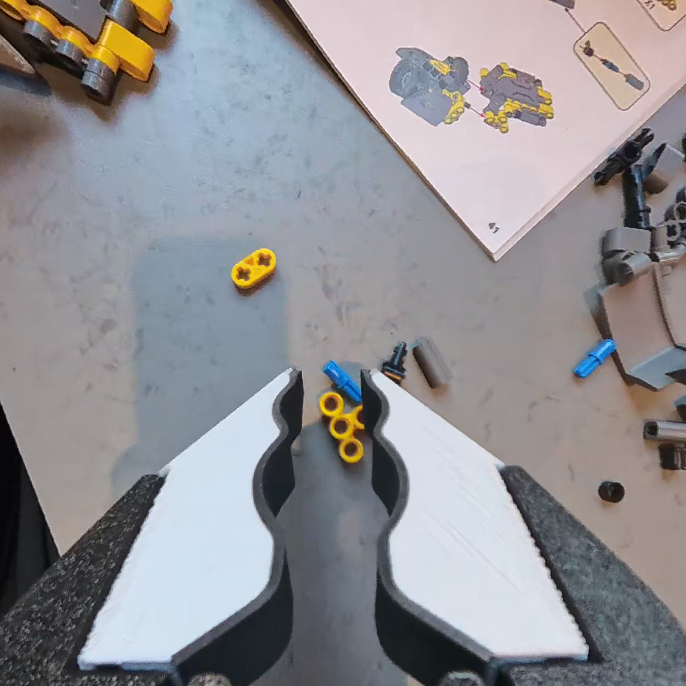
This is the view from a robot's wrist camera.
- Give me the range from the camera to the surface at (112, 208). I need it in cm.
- 16.1 centimetres.
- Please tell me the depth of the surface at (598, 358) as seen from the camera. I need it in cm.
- 17.0 centimetres.
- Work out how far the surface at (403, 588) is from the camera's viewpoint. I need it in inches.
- 2.6 inches.
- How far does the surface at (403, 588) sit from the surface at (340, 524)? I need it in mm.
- 91 millimetres.
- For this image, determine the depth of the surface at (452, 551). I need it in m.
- 0.074 metres.
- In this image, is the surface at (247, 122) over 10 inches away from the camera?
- No.
